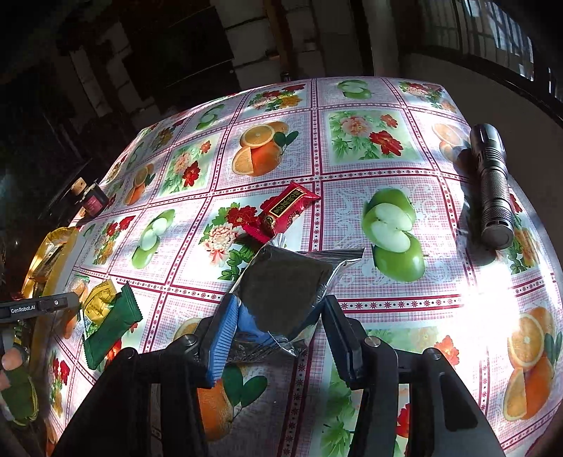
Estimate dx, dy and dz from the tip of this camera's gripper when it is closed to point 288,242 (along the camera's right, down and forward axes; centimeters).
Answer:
(0.7, -3.7, 4.4)

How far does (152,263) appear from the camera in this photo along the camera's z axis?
196 millimetres

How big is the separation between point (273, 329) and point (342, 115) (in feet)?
0.801

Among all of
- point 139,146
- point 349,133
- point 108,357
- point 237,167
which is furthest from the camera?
point 139,146

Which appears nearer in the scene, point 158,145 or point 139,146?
point 158,145

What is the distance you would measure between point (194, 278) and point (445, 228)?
0.709ft

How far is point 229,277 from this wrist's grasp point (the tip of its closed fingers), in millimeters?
54

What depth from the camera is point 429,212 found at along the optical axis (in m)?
0.150

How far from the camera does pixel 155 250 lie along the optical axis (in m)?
0.208

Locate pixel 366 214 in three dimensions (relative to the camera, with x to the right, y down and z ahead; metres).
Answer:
(0.073, -0.023, 0.167)

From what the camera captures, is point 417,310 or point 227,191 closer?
point 417,310

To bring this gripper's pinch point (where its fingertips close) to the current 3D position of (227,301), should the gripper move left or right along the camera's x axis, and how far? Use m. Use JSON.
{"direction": "left", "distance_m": 0.026}

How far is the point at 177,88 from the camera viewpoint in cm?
177.3

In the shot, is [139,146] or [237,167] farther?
[139,146]

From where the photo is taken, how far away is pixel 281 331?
101 mm

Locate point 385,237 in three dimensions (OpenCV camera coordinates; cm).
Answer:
(8.2, -0.4, 15.1)

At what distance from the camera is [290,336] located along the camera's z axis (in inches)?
3.94

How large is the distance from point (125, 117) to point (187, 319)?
10.373 feet

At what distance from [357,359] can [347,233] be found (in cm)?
11.3

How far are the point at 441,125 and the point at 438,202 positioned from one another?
140 mm

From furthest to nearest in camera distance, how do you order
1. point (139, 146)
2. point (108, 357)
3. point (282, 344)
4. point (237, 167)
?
point (139, 146) → point (237, 167) → point (108, 357) → point (282, 344)

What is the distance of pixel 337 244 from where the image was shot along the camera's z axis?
0.160 meters

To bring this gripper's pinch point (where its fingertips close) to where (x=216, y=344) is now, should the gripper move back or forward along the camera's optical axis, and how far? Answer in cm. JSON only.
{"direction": "back", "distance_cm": 5.6}

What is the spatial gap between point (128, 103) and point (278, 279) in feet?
10.287

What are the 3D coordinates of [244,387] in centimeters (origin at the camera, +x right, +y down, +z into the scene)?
(-2.1, 9.0, 11.1)

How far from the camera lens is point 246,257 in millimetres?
174

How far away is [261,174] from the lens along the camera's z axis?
22.4 centimetres
